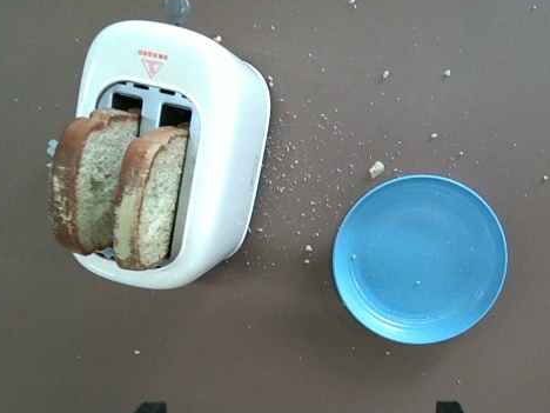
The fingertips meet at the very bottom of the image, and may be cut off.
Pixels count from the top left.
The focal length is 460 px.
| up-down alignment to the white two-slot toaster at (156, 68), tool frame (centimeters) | up by 17.9 |
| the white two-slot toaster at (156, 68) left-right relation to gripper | left |
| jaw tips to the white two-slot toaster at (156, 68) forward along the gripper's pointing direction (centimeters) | 20.9 |
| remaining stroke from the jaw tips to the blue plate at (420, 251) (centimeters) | 37.0 |
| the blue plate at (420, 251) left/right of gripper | right |
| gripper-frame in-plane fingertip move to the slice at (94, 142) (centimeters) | left by 15.7, up by 11.6 |
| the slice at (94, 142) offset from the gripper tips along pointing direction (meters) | 0.164 |
